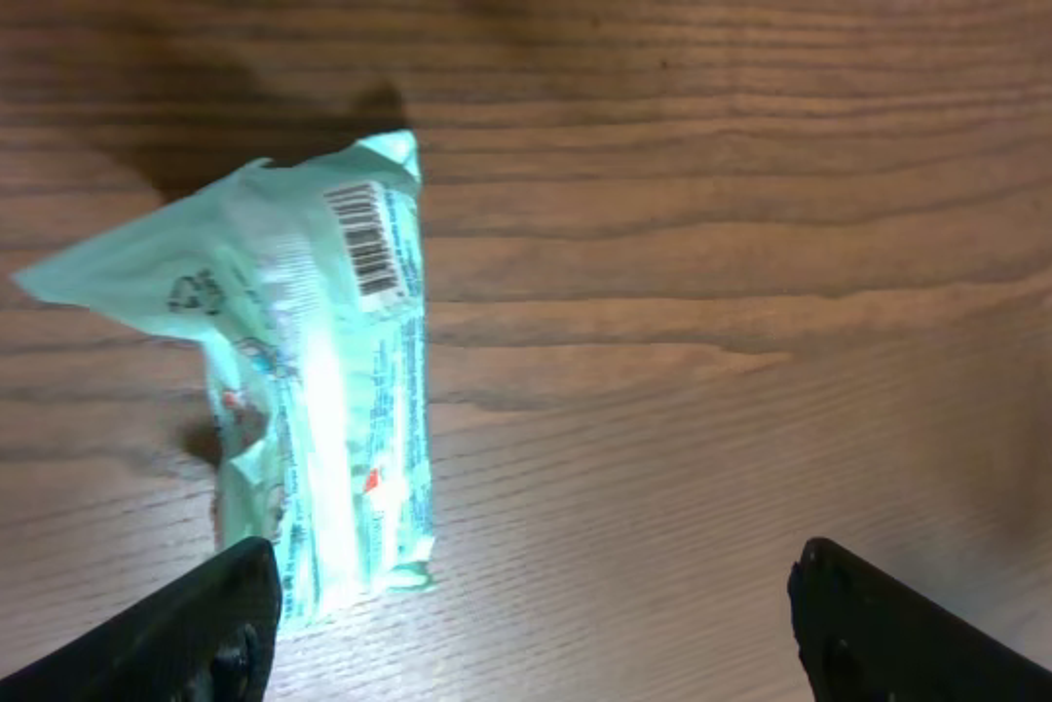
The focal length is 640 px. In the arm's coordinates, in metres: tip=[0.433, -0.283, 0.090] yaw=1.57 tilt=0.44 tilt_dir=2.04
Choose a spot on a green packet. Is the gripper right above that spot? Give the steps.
Green packet: at (267, 272)
Where the gripper would land: (427, 433)
Gap right in the image ≈ -0.032 m
Gap up in the image ≈ 0.041 m
Image right, in the arm's axes = (cos(yaw), sin(yaw)) = (cos(1.57), sin(1.57)) = (0.001, 1.000)
Image up, in the arm's axes = (-sin(yaw), cos(yaw)) = (-1.000, 0.001)
Move = gap right × image right + gap up × image up = -0.032 × (0.001, 1.000) + 0.041 × (-1.000, 0.001) = (-0.041, -0.032) m
New position = tip + move = (0.433, -0.283) + (-0.041, -0.032) = (0.392, -0.315) m
Distance to move = √((-0.041)² + (-0.032)²) = 0.052 m
Lined up (within 0.02 m)? 0.052 ≥ 0.02, so no
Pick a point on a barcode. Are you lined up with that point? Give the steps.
Barcode: at (355, 201)
Where the gripper would land: (427, 433)
Gap right in the image ≈ -0.013 m
Gap up in the image ≈ 0.053 m
Image right, in the arm's axes = (cos(yaw), sin(yaw)) = (cos(1.57), sin(1.57)) = (0.001, 1.000)
Image up, in the arm's axes = (-sin(yaw), cos(yaw)) = (-1.000, 0.001)
Move = gap right × image right + gap up × image up = -0.013 × (0.001, 1.000) + 0.053 × (-1.000, 0.001) = (-0.053, -0.013) m
New position = tip + move = (0.433, -0.283) + (-0.053, -0.013) = (0.380, -0.296) m
Distance to move = √((-0.053)² + (-0.013)²) = 0.055 m
Lined up (within 0.02 m)? 0.055 ≥ 0.02, so no
